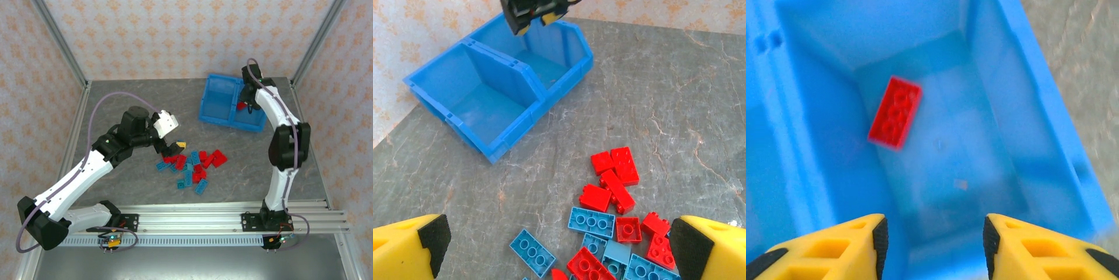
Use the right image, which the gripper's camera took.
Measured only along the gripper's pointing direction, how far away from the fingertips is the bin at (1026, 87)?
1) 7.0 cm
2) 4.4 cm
1)
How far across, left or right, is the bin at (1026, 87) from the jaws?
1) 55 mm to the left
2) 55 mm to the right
2)
